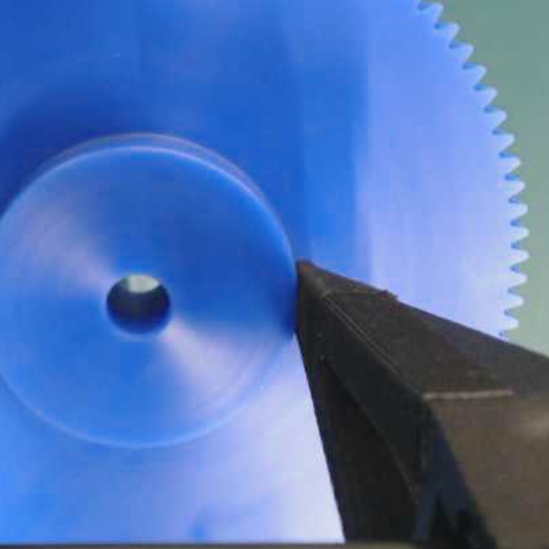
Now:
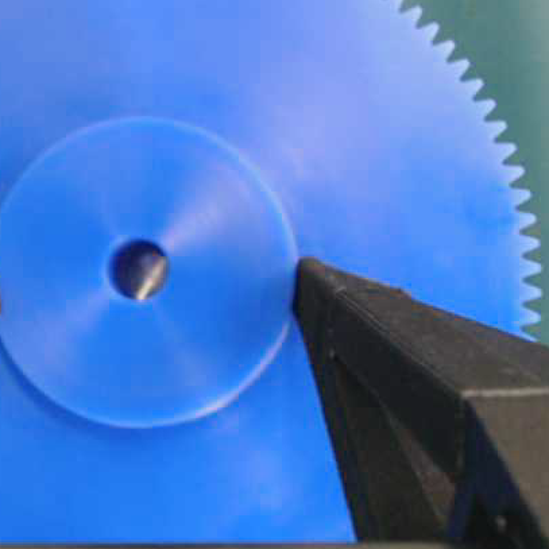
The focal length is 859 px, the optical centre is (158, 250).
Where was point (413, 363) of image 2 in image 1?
on the gripper
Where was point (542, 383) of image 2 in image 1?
on the gripper
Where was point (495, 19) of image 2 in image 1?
out of view
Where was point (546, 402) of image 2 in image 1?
on the gripper
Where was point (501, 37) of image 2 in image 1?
out of view
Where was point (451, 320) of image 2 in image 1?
on the gripper
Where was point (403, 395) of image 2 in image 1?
on the gripper
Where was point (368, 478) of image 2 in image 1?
on the gripper
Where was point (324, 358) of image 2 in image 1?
on the gripper
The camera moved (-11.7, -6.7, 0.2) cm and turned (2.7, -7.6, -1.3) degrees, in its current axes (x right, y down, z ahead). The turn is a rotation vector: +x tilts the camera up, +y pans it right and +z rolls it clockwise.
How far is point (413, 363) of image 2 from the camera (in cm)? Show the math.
Match in image 1: it moves with the camera, so can't triangulate
Depth by eye ≈ 11.2 cm
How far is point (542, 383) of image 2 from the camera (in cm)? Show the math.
Match in image 1: it moves with the camera, so can't triangulate
Depth by eye ≈ 9.7 cm
